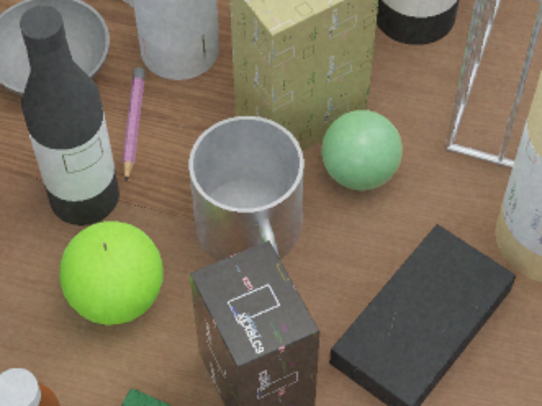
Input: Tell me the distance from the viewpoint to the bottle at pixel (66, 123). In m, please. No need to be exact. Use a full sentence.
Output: Measured from the camera, the bottle at pixel (66, 123) is 0.92 m away.
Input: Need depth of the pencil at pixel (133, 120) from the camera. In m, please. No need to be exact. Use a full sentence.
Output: In this image, the depth of the pencil at pixel (133, 120) is roughly 1.09 m.
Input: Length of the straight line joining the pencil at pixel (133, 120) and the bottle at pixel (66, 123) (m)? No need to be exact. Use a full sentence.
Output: Between the pencil at pixel (133, 120) and the bottle at pixel (66, 123), the distance is 0.17 m.
